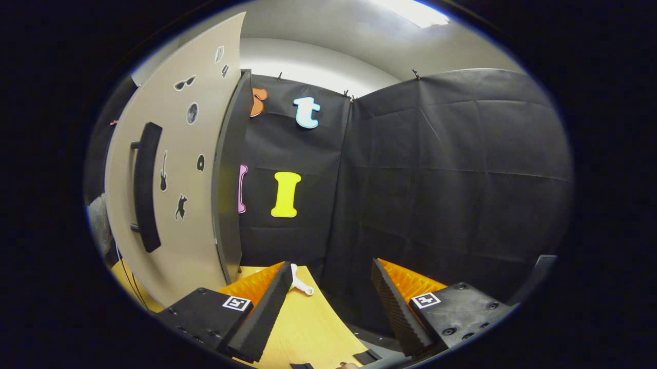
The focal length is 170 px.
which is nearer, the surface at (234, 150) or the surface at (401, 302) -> the surface at (401, 302)
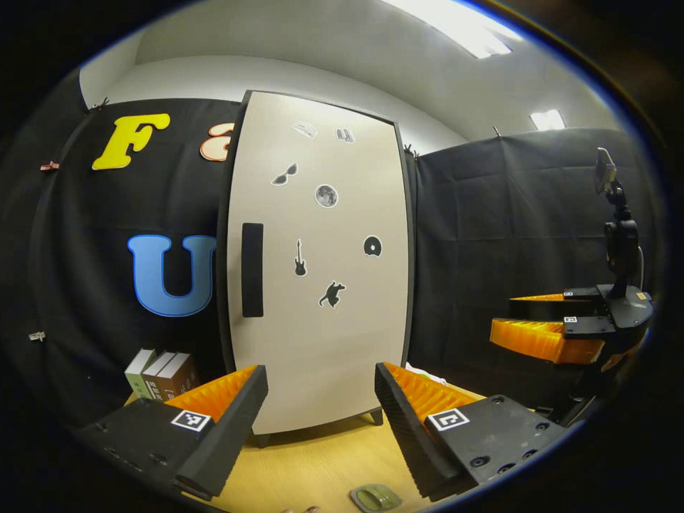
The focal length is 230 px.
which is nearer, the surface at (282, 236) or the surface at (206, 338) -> the surface at (282, 236)
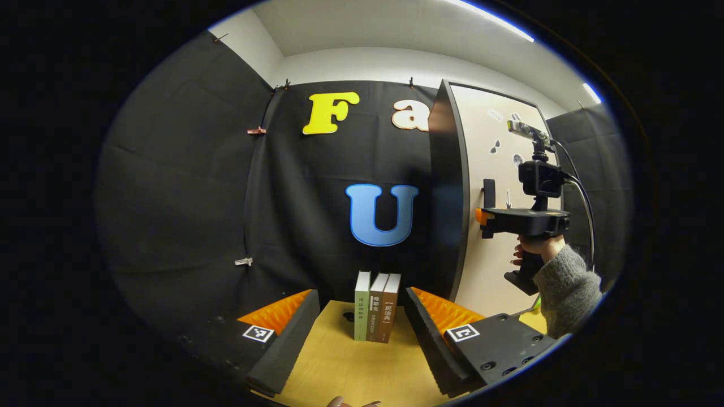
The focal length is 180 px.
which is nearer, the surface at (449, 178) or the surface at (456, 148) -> the surface at (456, 148)
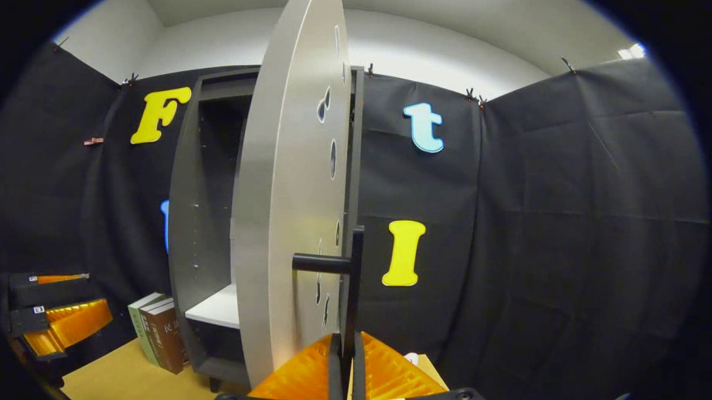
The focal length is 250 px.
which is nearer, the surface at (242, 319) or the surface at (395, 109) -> the surface at (242, 319)
